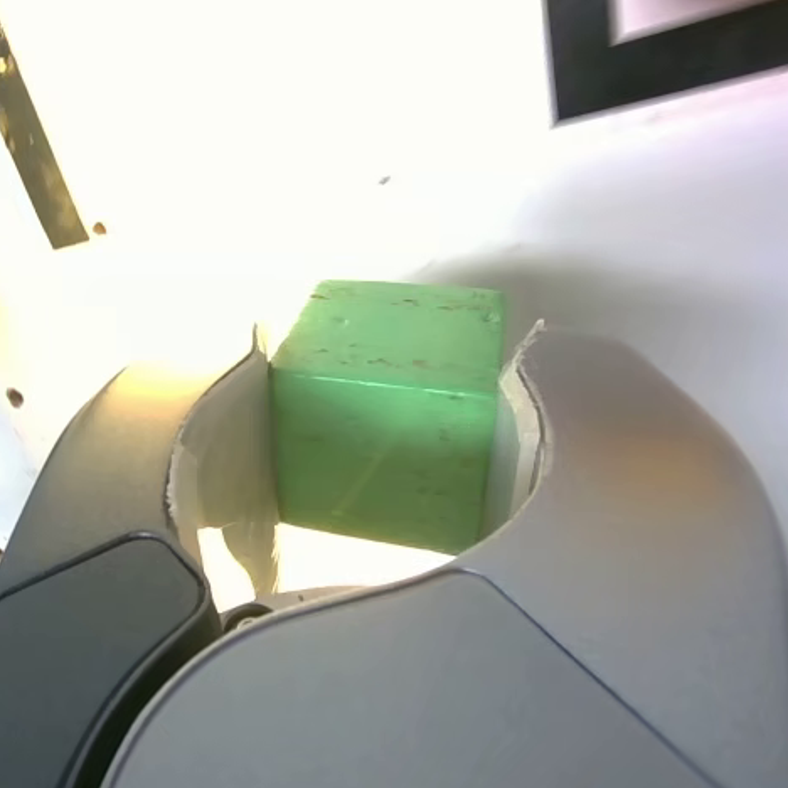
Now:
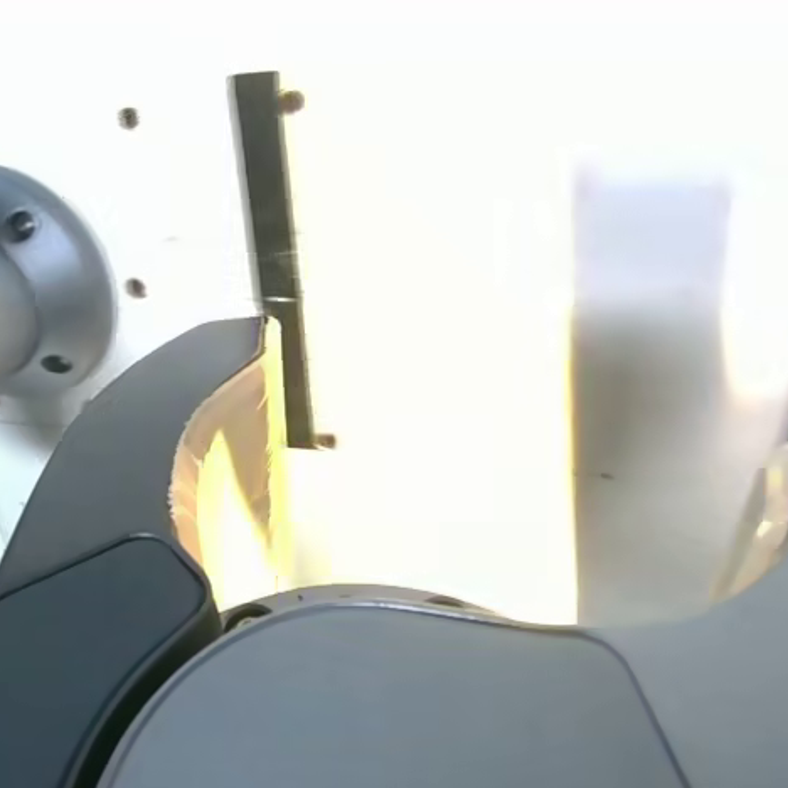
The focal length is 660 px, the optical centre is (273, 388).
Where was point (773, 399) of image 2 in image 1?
[516, 17]
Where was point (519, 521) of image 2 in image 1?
[312, 271]
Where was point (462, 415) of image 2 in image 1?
[210, 151]
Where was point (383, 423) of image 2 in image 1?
[140, 189]
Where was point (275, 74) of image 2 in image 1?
out of view
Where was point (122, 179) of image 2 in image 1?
out of view
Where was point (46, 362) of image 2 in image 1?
out of view
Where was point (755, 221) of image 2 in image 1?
out of view
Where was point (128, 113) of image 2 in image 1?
out of view
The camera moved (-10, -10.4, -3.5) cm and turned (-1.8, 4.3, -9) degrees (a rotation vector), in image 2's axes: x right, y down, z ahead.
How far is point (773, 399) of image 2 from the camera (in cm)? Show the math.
In image 1: (516, 17)
Lens distortion: small
With the camera's turn undone = (516, 17) rotated by (1.8, -4.3, 9) degrees = (520, 39)
Parallax in y = 39 − 399 = -360 px
Pixels from centre = 39 − 388 = -349 px
Depth = (focal length × move down − pixels from centre × move ahead) ÷ parallax = (660 × (-10.4) − (-349) × (-3.5)) ÷ (-360) = (-6864 − 1221.5) ÷ (-360) = -8085.5 ÷ (-360) = 22.5 cm
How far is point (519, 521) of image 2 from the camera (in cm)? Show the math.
In image 1: (312, 271)
Lens distortion: small
With the camera's turn undone = (312, 271) rotated by (1.8, -4.3, 9) degrees = (282, 254)
Parallax in y = 254 − 521 = -267 px
Pixels from centre = 254 − 388 = -134 px
Depth = (focal length × move down − pixels from centre × move ahead) ÷ parallax = (660 × (-10.4) − (-134) × (-3.5)) ÷ (-267) = (-6864 − 469) ÷ (-267) = -7333 ÷ (-267) = 27.5 cm
